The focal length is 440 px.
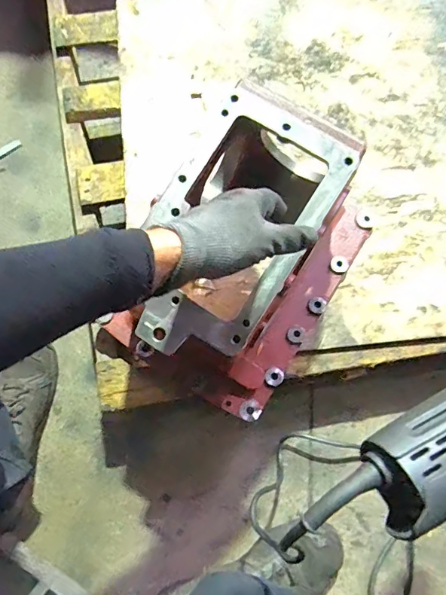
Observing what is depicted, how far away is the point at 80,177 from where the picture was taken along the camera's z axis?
2.418 feet

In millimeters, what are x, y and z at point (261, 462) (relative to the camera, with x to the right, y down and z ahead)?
(61, 264, 698)

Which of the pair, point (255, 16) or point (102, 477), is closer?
point (102, 477)

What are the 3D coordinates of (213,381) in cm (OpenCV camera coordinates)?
(-1.4, 12.2, 63.5)

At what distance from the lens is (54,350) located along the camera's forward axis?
732 millimetres

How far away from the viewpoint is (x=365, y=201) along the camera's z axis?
70.9 centimetres

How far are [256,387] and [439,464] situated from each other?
0.374 m

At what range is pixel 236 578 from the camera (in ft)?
1.788

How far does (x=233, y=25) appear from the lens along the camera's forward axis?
31.47 inches

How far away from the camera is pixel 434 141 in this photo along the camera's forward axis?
0.747 metres

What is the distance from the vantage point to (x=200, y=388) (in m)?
0.636

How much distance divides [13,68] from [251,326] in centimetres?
84.1

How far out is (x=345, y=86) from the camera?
775 millimetres

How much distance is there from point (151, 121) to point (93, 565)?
2.338 ft

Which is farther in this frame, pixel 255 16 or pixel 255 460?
pixel 255 16

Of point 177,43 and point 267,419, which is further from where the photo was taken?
point 177,43

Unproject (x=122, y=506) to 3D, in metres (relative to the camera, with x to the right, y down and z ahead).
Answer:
(-0.158, 0.328, 0.687)

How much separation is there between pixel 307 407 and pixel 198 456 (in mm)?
192

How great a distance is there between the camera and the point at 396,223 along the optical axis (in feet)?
2.309

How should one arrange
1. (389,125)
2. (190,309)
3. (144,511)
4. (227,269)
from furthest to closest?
(389,125)
(144,511)
(190,309)
(227,269)

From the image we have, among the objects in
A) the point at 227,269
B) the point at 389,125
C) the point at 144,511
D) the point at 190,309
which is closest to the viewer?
the point at 227,269

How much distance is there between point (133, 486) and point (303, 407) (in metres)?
0.300

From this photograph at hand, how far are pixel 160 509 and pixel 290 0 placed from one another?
931 millimetres
